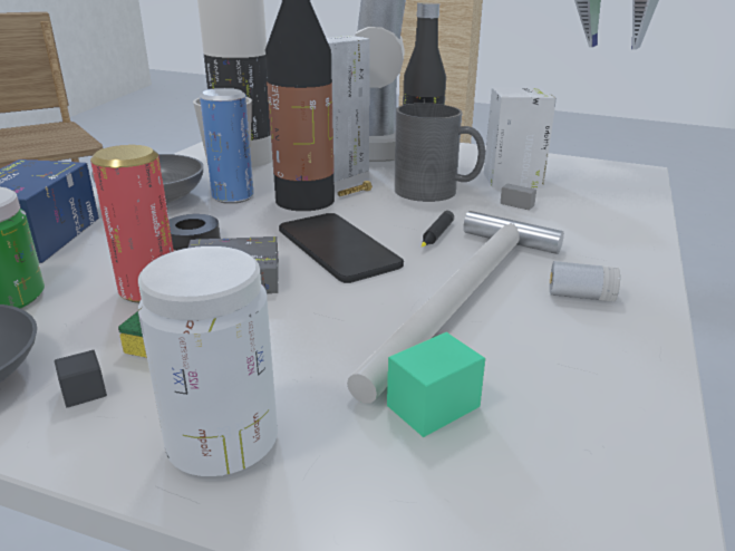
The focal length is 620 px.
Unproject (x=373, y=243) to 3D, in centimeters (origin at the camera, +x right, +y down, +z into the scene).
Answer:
(0.7, -3.5, 67.6)

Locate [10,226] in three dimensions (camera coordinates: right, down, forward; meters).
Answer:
(-0.297, -0.040, 0.538)

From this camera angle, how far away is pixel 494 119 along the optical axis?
2.768 feet

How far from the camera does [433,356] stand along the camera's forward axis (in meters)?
0.428

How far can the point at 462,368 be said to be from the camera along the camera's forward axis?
0.415 metres

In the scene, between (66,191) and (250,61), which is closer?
(66,191)

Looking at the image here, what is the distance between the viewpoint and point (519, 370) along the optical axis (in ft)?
1.594

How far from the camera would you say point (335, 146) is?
85.4cm

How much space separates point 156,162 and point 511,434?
1.192ft

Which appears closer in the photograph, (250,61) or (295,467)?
(295,467)

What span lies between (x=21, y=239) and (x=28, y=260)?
2.1 centimetres

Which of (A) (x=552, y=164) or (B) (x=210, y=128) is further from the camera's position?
(A) (x=552, y=164)

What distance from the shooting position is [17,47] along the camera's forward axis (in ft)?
7.474

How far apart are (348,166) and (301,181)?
0.143 metres

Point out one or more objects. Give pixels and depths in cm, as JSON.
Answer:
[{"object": "can", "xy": [228, 144], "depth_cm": 76.0}, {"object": "block", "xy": [80, 378], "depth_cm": 44.4}, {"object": "box", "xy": [519, 136], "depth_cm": 82.9}]

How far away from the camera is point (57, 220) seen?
66.9cm

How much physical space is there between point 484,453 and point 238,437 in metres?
0.159

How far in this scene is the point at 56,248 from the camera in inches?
26.35
